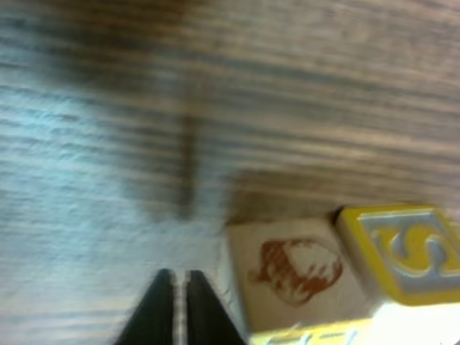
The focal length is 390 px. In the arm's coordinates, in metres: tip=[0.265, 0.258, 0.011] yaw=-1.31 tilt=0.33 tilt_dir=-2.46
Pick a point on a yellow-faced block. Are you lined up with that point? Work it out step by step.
Yellow-faced block: pixel (305, 301)
Going straight down, the gripper lands at: (169, 235)
Error right in the picture ≈ 0.029 m
Error up in the picture ≈ 0.003 m
Picture right, in the arm's axes = (cos(yaw), sin(yaw)) = (cos(-1.31), sin(-1.31)) = (0.258, -0.966)
Picture up, in the arm's axes = (-sin(yaw), cos(yaw)) = (0.966, 0.258)
Move = error right · picture right + error up · picture up = 0.029 · (0.258, -0.966) + 0.003 · (0.966, 0.258) = (0.010, -0.027) m
New position = tip + move = (0.265, 0.258) + (0.010, -0.027) = (0.275, 0.231) m
Length of the move = √(0.010² + (-0.027)²) = 0.029 m
Lined up (within 0.02 m)? 0.029 ≥ 0.02, so no
